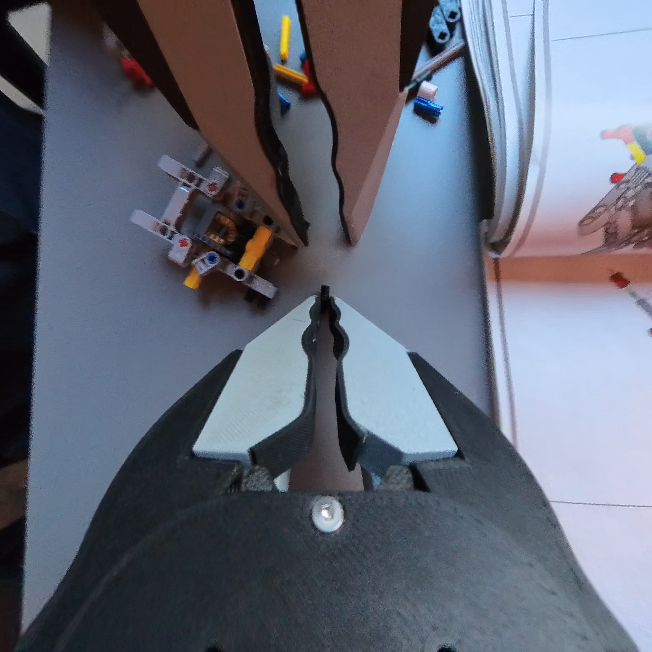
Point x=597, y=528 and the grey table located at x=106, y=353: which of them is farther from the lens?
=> The grey table located at x=106, y=353 sits farther back.
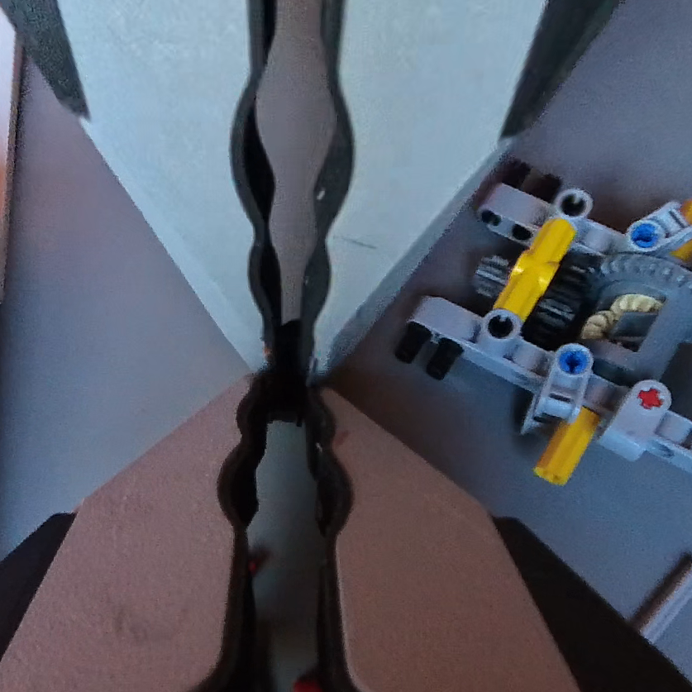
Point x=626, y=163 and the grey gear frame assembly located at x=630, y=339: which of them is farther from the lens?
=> Point x=626, y=163 sits farther back.
